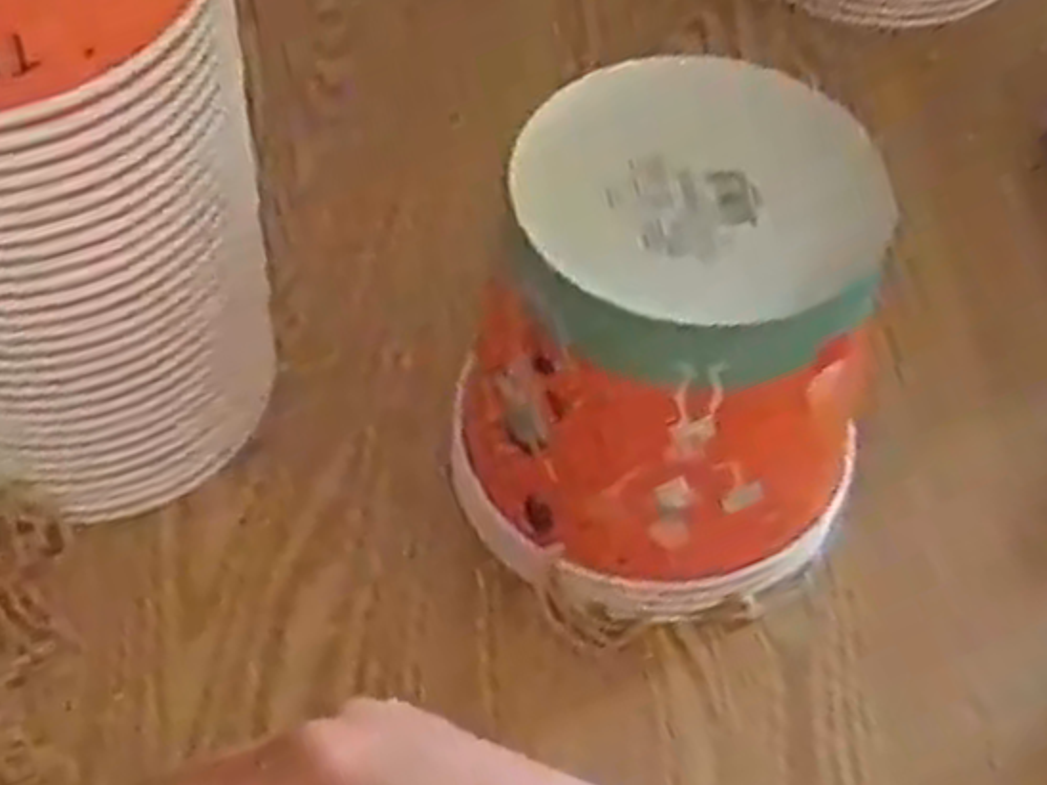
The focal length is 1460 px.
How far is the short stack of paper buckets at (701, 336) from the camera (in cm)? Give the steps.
Opposite edges: (674, 55), (674, 622)
Physical size ≈ 21.4 cm
Size in pixels = 622 − 55 = 567 px
Depth = focal length × physical size / size in pixels = 1460 × 21.4 / 567 = 55.1 cm
